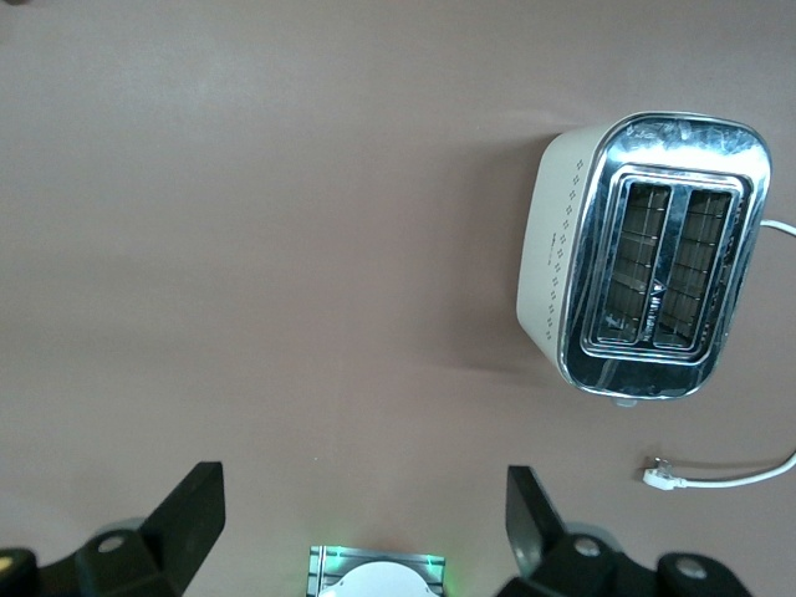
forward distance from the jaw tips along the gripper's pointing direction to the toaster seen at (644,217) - 27.5 centimetres
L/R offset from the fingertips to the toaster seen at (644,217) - right 23.1 centimetres
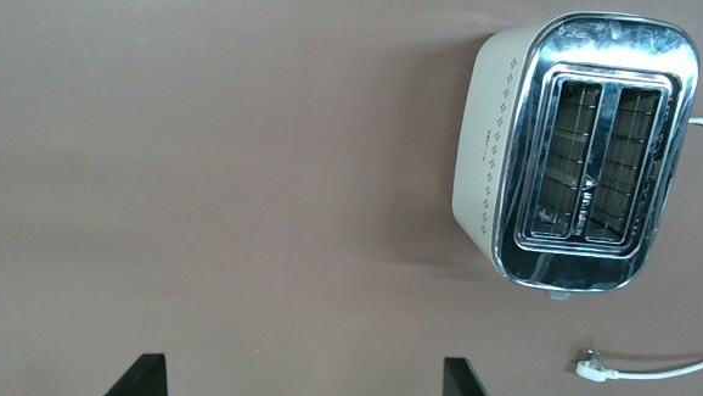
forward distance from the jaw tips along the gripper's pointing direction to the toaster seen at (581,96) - 27.6 centimetres
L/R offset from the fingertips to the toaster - right 23.4 centimetres
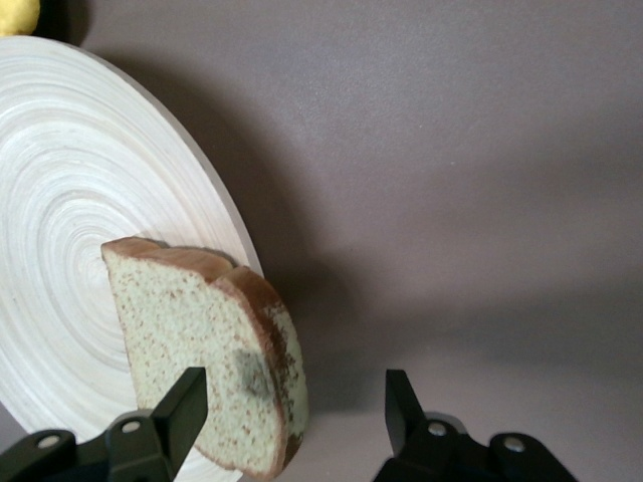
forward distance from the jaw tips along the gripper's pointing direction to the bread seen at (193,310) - 1.9 centimetres
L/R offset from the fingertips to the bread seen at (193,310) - left 4.9 centimetres
